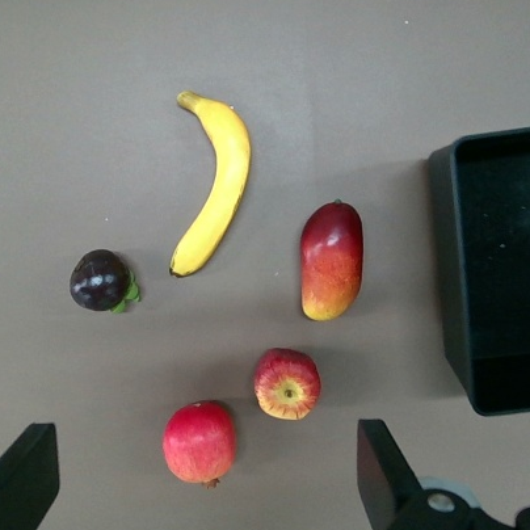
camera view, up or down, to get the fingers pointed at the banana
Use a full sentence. In this camera frame, the fingers aim at the banana once they move up.
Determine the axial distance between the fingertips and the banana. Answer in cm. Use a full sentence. Looking down the gripper's axis, the fingertips are behind the banana by 35.1 cm.
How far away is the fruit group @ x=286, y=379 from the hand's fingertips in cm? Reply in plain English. Straight-line range from the fingertips to the fruit group @ x=286, y=379: 34.8 cm.
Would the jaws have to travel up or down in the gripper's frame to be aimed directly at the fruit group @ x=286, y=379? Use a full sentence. For pointing at the fruit group @ x=286, y=379, the required vertical shift in the end effector's frame is down.
